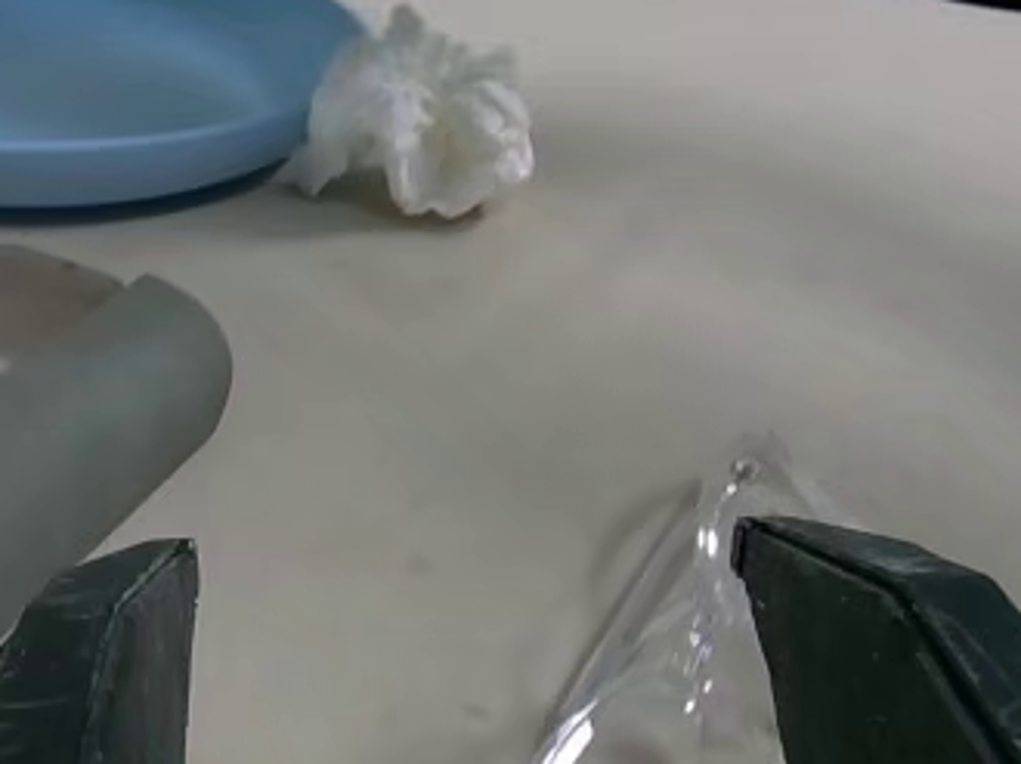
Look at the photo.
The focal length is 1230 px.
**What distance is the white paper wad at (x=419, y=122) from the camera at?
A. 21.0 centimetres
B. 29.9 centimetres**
B

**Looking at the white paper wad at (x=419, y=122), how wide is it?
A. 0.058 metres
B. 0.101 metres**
A

